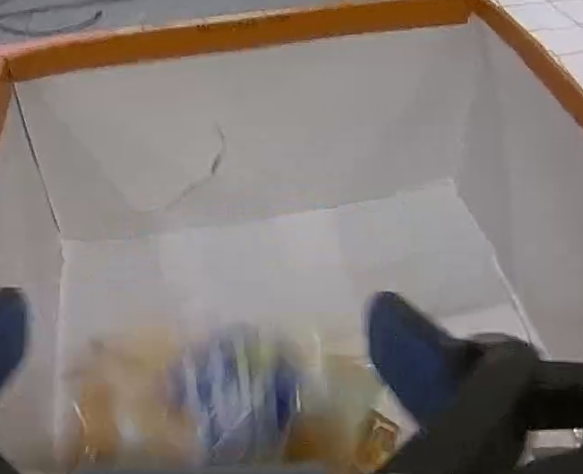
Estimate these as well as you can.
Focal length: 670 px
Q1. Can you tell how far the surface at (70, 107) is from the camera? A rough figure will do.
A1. The surface at (70, 107) appears at a camera distance of 0.26 meters.

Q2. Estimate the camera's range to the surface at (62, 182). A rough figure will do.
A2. Measured from the camera, the surface at (62, 182) is 0.29 meters away.

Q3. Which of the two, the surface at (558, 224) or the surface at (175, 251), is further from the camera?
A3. Of the surface at (558, 224) and the surface at (175, 251), the camera is farther from the surface at (175, 251).

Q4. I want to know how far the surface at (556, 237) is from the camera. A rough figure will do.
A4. Along the camera's viewing axis, the surface at (556, 237) is 0.25 meters out.

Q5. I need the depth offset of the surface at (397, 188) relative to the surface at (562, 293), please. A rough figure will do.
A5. Depth-wise, the surface at (397, 188) exceeds the surface at (562, 293) by 0.09 meters.

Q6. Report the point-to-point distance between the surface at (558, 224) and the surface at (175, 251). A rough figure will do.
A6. distance from the surface at (558, 224) to the surface at (175, 251) is roughly 0.18 meters

